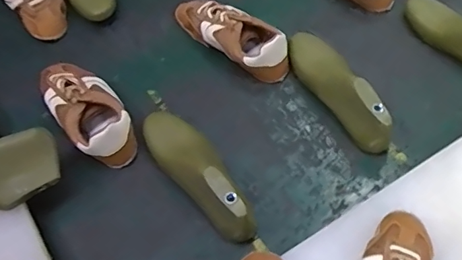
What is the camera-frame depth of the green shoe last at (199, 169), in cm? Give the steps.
Opposite edges: (148, 115), (256, 234)
True size across the line of sight ~ 23.5 cm
Size in pixels = sqrt((256 - 148)**2 + (234 - 115)**2) = 161 px
Focal length ~ 470 px
Distance from the camera = focal length * true size / size in pixels = 470 * 23.5 / 161 = 68.6 cm
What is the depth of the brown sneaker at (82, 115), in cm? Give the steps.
Opposite edges: (51, 65), (128, 164)
True size across the line of sight ~ 20.1 cm
Size in pixels = sqrt((128 - 51)**2 + (164 - 65)**2) = 125 px
Distance from the camera = focal length * true size / size in pixels = 470 * 20.1 / 125 = 75.6 cm
